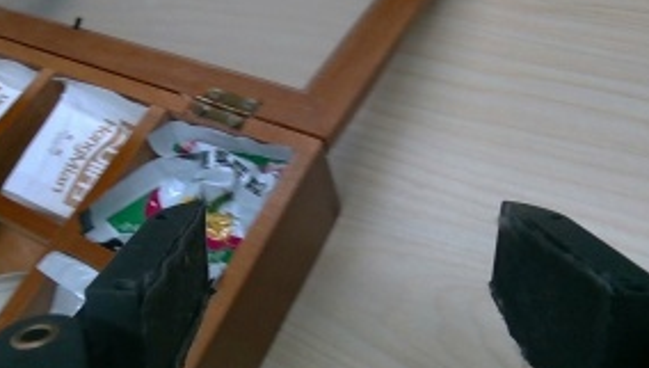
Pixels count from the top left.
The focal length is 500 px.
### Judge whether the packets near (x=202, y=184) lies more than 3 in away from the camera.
yes

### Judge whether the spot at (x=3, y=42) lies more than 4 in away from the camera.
yes

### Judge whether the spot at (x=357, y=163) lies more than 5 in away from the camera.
yes

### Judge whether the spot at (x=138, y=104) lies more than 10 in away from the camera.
no

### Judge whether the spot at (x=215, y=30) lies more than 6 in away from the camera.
yes

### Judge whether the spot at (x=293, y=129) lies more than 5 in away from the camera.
yes

